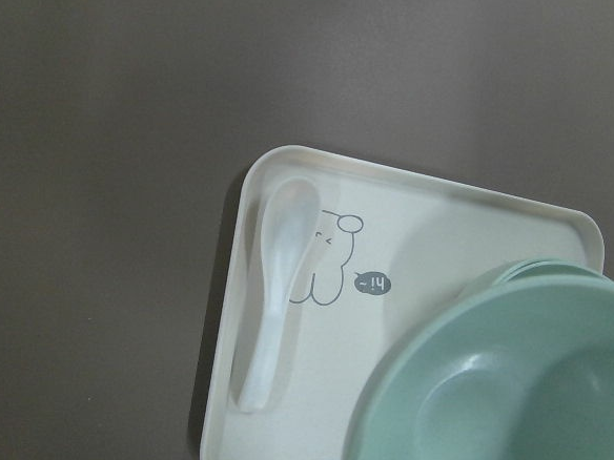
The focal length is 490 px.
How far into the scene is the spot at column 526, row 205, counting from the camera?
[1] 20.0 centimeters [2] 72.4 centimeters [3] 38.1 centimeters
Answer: 3
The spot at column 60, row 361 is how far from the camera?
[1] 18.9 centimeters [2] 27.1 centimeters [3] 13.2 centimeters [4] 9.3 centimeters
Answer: 2
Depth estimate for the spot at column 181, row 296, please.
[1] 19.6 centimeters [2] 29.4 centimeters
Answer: 2
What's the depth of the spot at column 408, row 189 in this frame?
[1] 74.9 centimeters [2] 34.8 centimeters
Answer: 2
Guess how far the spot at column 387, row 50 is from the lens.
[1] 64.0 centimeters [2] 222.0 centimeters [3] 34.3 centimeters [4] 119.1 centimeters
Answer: 3
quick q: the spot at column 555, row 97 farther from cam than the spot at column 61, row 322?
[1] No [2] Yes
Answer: 2
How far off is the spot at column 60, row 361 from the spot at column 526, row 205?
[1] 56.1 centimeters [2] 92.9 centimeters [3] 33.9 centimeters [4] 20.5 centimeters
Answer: 3
